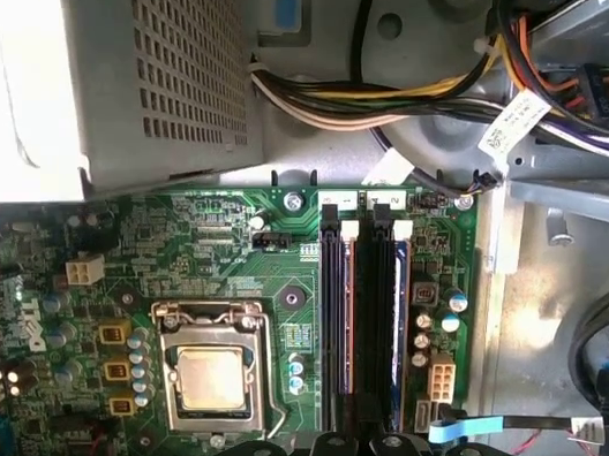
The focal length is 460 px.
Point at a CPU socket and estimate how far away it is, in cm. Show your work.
Position in the image: (216, 343)
Endpoints: (163, 366), (263, 366)
Span in pixels = 263 - 163 = 100 px
Actual span ≈ 4.7 cm
Depth = focal length * actual span / span in pixels = 460 * 4.7 / 100 = 21.6 cm
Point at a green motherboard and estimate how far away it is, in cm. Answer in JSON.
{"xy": [77, 286], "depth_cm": 20.7}
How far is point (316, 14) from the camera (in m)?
0.184
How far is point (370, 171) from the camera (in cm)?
19.9
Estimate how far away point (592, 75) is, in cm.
16.8
